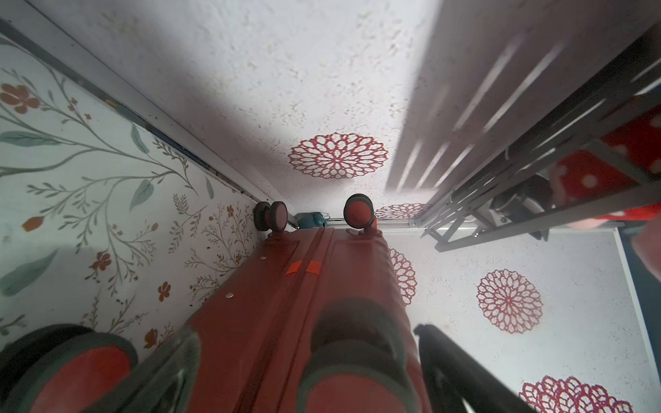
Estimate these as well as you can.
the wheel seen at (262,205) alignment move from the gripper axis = Left by 9.4 cm; down by 10.2 cm.
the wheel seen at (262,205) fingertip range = 34.0 cm.
